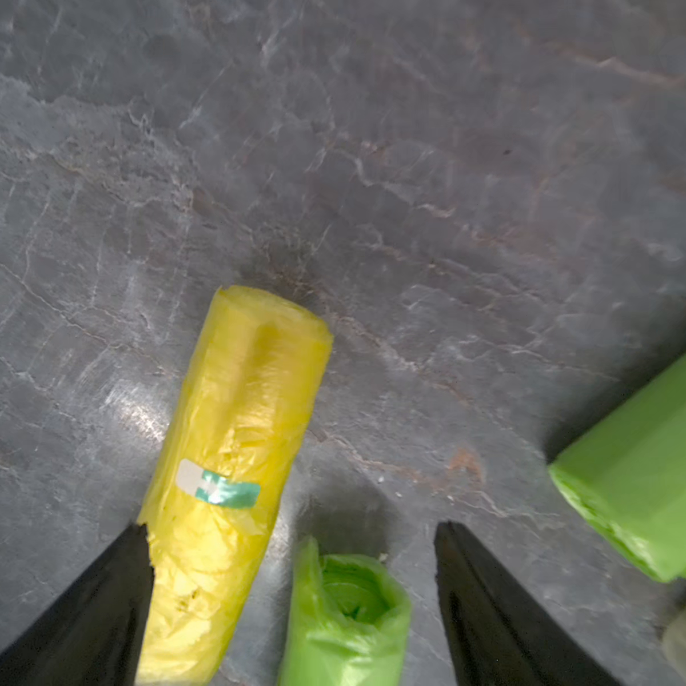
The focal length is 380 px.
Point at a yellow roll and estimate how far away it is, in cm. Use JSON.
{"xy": [266, 344], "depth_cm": 12.6}
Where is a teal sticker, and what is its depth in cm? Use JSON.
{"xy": [204, 484], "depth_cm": 13.0}
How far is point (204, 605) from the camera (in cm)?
13.7
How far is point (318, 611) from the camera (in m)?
0.150
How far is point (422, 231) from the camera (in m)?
0.170
